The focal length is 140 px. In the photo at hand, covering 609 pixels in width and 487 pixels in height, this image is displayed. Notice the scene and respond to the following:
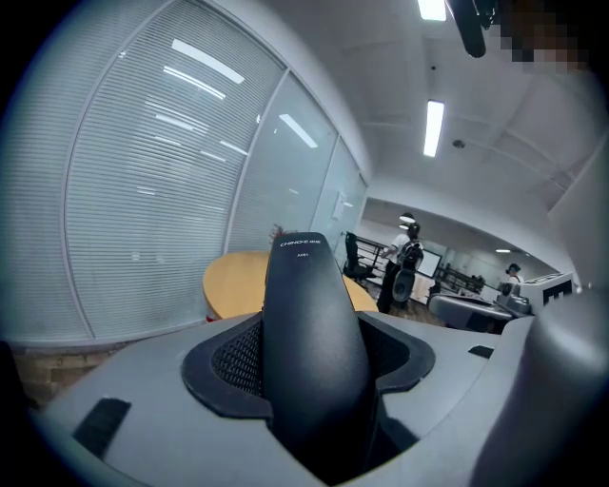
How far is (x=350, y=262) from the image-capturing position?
240.9cm

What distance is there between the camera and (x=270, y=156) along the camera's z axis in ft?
3.45

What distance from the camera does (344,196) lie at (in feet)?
7.76

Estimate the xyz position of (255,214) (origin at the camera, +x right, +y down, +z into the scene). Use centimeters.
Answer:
(-43.3, -23.4, 114.1)

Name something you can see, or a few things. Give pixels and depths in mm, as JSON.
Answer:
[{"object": "handset", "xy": [309, 343], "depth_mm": 69}]

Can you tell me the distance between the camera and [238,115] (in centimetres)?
72.1

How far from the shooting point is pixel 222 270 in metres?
0.66

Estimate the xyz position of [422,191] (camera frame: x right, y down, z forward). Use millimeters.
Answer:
(2528, -1123, 2569)

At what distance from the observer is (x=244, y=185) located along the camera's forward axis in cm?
97.3

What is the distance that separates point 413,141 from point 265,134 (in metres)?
3.20

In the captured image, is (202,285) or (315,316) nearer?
(315,316)

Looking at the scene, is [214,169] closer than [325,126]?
Yes

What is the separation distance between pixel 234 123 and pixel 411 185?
3.48 m

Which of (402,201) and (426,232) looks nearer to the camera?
(402,201)

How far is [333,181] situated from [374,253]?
2558 mm

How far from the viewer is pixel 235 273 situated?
68.1 cm

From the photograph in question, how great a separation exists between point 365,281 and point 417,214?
284.4 centimetres

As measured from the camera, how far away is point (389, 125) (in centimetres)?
172.2
